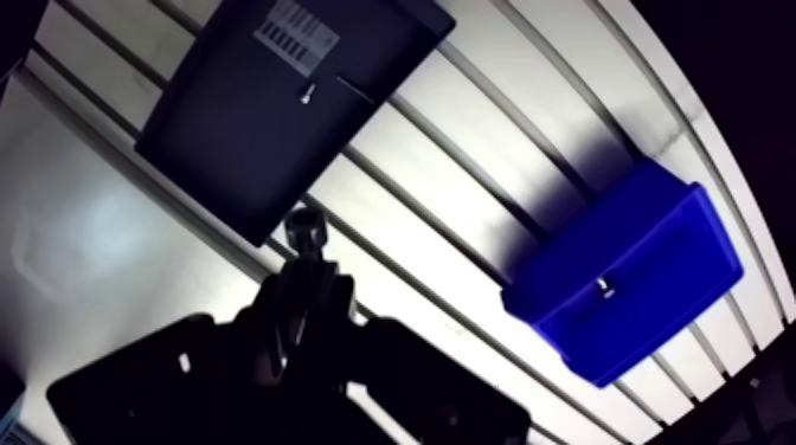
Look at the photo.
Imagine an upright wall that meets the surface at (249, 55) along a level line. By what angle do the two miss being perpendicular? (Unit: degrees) 2
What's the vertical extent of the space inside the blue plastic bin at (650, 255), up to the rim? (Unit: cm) 7.0
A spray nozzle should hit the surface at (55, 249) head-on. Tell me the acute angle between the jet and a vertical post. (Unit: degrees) 0
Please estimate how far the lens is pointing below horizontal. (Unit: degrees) 65
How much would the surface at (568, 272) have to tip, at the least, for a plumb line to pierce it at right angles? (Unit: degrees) 87
